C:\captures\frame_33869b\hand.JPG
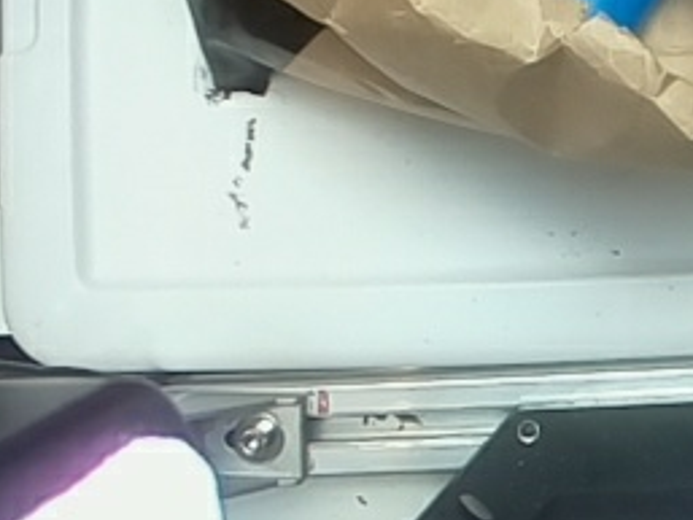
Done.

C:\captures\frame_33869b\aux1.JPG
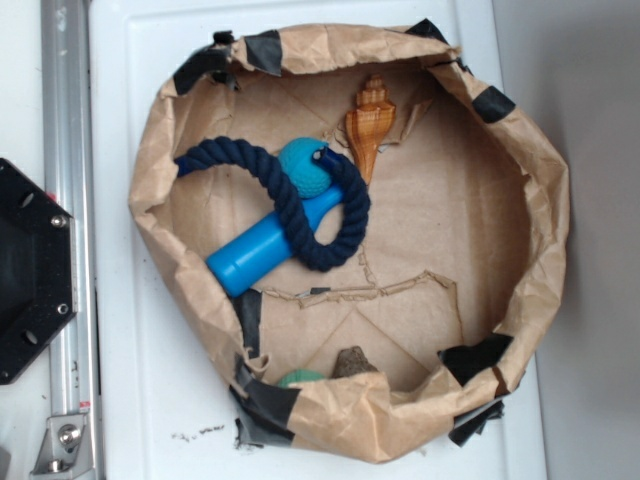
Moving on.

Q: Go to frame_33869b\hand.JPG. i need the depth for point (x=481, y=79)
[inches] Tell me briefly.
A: Approximately 7.6in.
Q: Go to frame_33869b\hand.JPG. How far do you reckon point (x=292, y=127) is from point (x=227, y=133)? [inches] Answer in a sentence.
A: It comes to 0.9in.
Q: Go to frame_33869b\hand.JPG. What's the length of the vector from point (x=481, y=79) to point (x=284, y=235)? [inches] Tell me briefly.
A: 5.2in or so.
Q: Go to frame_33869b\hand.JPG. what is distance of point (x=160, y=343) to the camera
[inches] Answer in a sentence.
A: The camera is 12.8in from point (x=160, y=343).
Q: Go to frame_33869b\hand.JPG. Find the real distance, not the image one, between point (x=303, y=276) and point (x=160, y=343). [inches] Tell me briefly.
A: Roughly 2.2in in a straight line.
